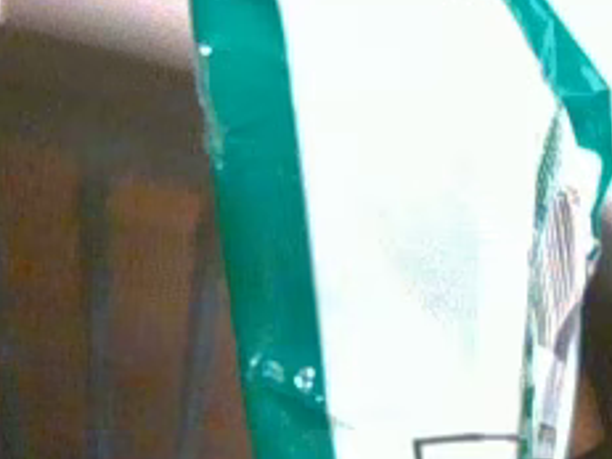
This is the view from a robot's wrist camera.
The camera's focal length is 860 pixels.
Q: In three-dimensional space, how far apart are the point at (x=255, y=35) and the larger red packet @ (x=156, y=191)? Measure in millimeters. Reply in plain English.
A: I don't see any larger red packet in this image.
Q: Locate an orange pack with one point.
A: No orange pack in view, so I can't say.
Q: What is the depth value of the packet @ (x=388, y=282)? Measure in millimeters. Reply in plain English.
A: 69 mm, roughly.
